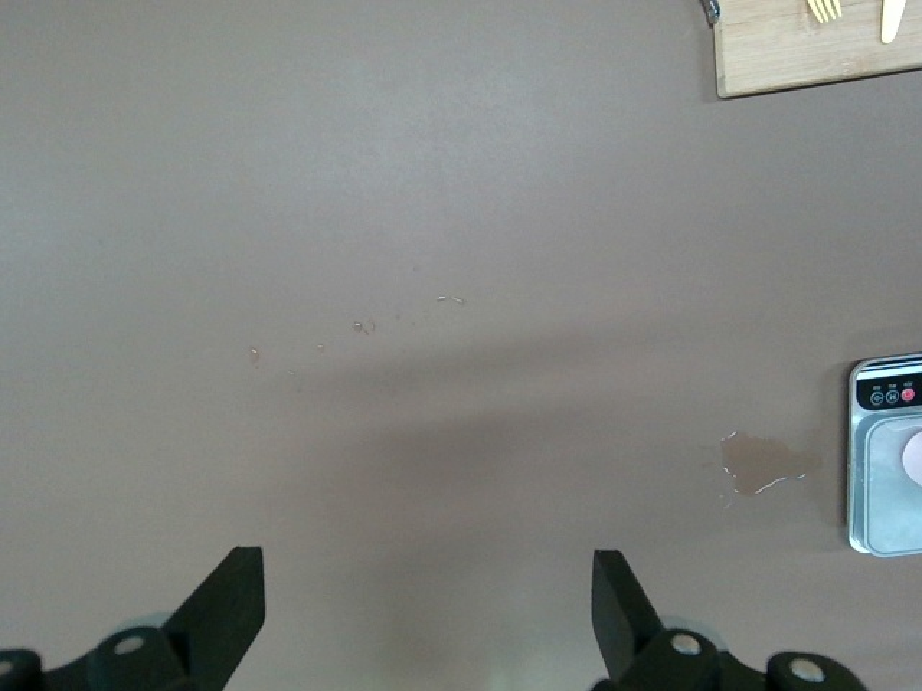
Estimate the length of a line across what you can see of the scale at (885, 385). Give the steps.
Physical size ≈ 19.4 cm
Opposite edges: (885, 359), (885, 556)
Apparent size = 556 − 359 = 197 px
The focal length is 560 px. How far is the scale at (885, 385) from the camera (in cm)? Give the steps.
Depth = focal length × physical size ÷ apparent size = 560 × 19.4 ÷ 197 = 55.1 cm
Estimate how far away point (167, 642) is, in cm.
10.6
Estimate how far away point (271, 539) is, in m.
0.575
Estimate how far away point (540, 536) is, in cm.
57.5
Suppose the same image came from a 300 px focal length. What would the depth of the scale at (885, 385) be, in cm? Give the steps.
Depth = focal length × physical size ÷ apparent size = 300 × 19.4 ÷ 197 = 29.5 cm
